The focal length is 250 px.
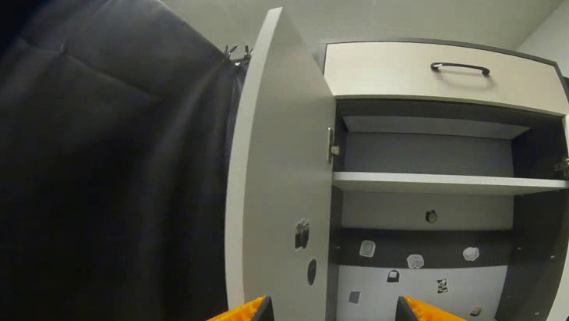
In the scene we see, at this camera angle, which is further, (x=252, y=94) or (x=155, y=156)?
(x=155, y=156)

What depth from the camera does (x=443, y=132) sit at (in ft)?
1.791

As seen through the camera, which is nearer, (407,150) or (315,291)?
(315,291)

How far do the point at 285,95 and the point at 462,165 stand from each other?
568 millimetres

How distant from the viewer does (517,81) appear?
0.943 ft

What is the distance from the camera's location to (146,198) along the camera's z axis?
575 millimetres

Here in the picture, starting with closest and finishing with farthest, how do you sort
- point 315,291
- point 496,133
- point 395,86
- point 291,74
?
point 291,74
point 315,291
point 395,86
point 496,133

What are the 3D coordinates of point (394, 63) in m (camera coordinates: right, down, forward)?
(0.187, -0.208, 0.393)

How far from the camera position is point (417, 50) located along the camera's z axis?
0.381 meters

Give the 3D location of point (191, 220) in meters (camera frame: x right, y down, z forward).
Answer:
(-0.294, 0.197, 0.712)

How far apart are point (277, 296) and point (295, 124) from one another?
0.614 ft

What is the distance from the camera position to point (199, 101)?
2.617 ft

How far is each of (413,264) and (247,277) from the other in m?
0.557

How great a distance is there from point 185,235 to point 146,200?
18.5cm

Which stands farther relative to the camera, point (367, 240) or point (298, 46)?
point (367, 240)

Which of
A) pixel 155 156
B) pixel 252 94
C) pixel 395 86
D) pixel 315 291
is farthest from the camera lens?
pixel 155 156

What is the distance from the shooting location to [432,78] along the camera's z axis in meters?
0.357

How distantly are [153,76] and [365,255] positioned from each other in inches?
31.49

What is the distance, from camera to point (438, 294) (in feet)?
1.553

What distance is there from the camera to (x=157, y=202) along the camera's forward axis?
607 millimetres

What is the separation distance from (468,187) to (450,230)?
0.242 meters

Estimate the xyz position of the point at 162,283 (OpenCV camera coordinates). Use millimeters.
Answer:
(-360, 357, 554)

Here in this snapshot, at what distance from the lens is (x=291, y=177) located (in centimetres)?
24.2
